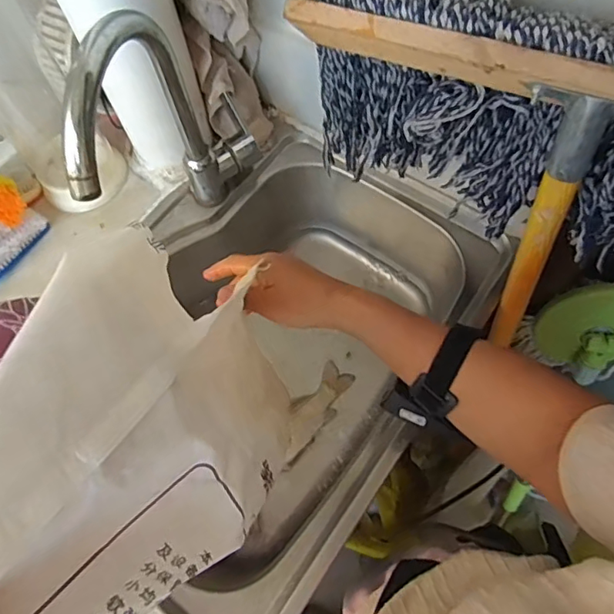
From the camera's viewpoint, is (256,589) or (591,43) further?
(256,589)

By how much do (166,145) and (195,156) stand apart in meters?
0.082

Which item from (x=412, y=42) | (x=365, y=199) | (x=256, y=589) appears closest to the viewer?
(x=412, y=42)

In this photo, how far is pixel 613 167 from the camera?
0.419 metres

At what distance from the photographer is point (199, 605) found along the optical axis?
0.530 m

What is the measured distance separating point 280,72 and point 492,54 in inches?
14.88

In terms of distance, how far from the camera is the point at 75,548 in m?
0.289

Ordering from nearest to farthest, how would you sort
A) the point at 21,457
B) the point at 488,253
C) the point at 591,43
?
the point at 21,457 → the point at 591,43 → the point at 488,253

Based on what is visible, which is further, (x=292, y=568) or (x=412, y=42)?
(x=292, y=568)

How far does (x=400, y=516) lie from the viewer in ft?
3.939

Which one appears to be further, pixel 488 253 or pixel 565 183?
pixel 488 253

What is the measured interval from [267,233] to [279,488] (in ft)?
1.270

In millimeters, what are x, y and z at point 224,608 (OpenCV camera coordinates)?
(-80, 292, 533)

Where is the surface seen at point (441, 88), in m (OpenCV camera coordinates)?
(0.116, -0.188, 0.448)

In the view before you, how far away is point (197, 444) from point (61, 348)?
101 millimetres

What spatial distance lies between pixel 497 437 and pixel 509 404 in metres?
0.029

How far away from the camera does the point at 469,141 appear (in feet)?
1.580

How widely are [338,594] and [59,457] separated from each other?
112.9cm

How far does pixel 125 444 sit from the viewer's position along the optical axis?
0.961 feet

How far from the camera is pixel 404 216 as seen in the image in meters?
0.708

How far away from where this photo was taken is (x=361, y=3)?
383 mm

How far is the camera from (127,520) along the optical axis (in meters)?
0.306

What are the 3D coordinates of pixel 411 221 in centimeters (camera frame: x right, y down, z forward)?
(13.9, -11.5, 70.7)
